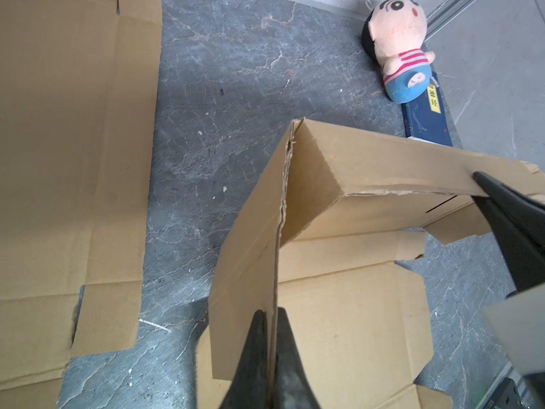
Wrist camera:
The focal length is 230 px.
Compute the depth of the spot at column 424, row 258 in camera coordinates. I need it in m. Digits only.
0.412
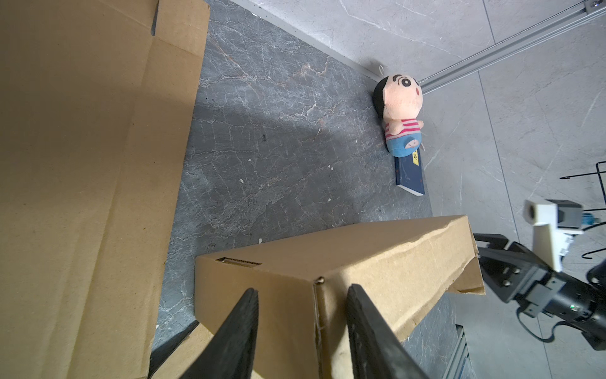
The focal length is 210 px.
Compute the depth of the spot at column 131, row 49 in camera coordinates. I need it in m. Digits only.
0.191
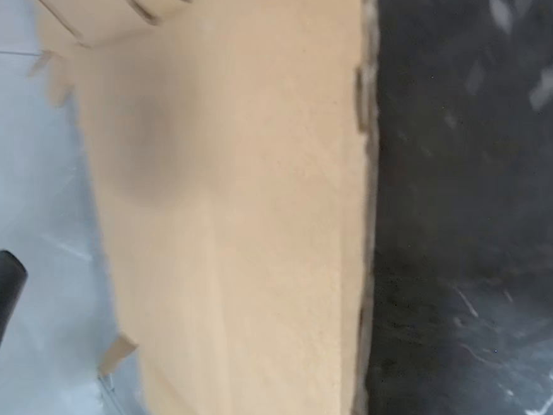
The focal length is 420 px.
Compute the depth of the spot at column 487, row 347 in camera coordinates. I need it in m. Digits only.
0.121
